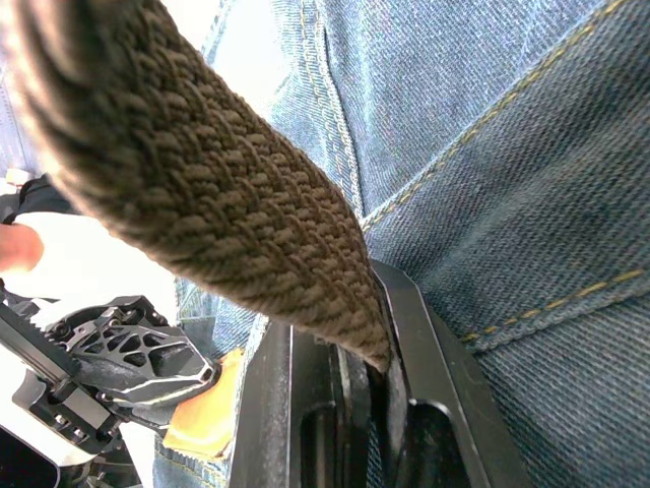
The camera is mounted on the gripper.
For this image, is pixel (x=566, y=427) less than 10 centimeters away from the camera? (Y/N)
Y
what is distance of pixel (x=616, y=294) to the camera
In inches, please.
2.6 inches
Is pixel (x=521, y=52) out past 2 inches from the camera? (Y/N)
Y
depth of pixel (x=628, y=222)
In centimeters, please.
6.4 centimeters
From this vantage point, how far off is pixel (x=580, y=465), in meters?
0.066 meters
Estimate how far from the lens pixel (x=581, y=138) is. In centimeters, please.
6.8 centimeters
